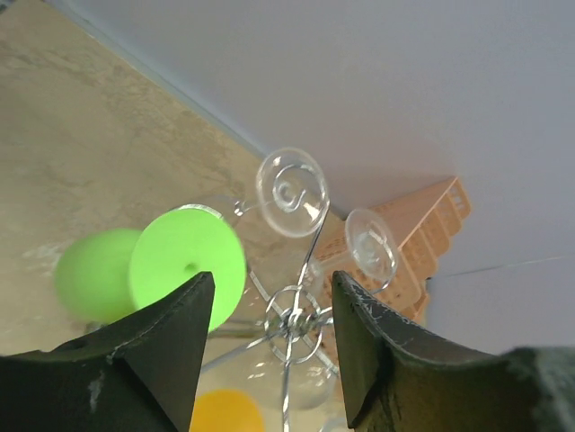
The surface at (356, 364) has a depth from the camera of 4 in.
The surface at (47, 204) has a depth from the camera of 18 in.
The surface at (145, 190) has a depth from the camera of 22 in.
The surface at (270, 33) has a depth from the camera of 21 in.
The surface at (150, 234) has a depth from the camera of 8 in.
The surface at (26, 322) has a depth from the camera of 16 in.
